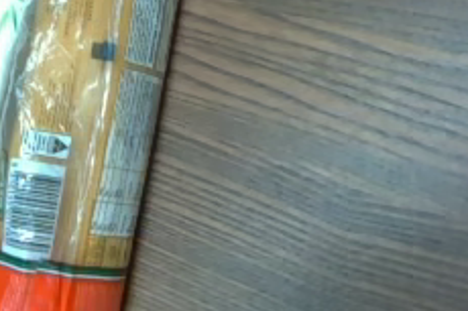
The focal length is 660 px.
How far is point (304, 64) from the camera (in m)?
0.33
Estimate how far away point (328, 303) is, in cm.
30.4
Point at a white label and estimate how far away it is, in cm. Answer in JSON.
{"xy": [141, 84], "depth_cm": 33.0}
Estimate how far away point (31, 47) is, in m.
0.32
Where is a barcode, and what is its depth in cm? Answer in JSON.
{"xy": [33, 202], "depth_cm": 30.5}
